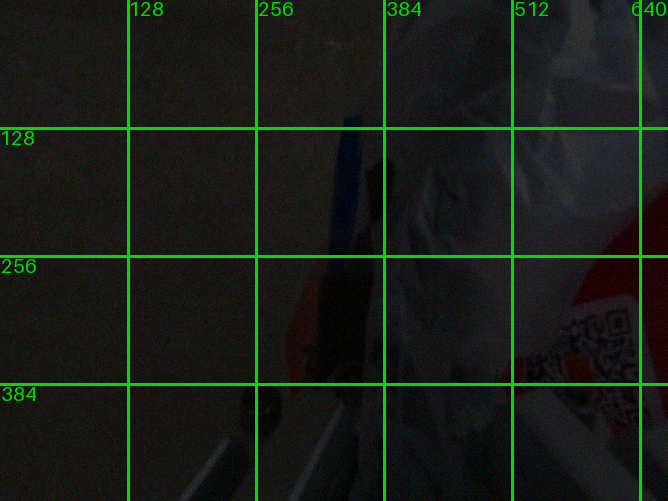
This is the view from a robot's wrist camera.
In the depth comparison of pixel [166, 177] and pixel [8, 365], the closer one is pixel [8, 365].
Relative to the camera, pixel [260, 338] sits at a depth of 427 mm.
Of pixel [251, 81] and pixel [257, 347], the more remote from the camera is pixel [251, 81].
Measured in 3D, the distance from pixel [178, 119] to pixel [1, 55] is 148 mm.
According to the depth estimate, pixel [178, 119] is 457 mm from the camera.
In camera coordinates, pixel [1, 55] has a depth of 400 mm.
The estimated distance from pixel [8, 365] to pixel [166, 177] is 171 mm.
